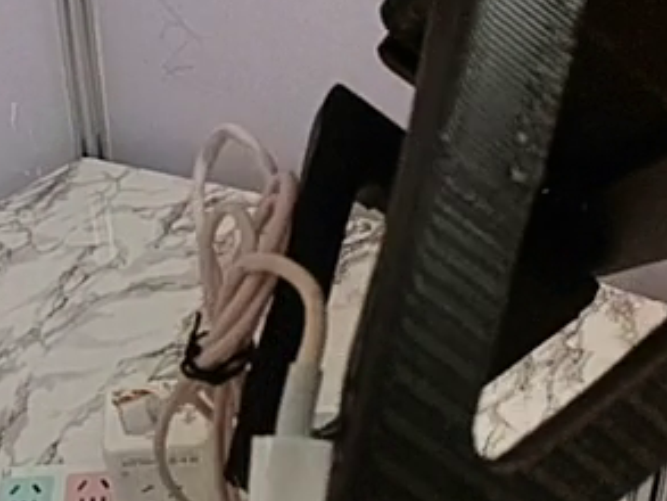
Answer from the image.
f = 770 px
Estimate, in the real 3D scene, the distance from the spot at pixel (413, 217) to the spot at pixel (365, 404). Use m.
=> Straight line: 0.016 metres.
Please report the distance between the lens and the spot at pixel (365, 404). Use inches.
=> Roughly 2.5 inches.
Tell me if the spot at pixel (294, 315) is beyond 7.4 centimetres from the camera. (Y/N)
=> Y
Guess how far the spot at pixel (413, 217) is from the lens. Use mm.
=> Looks like 63 millimetres.
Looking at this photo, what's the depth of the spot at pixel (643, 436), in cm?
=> Close to 6.4 centimetres.
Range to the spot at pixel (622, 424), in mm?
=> 64 millimetres.
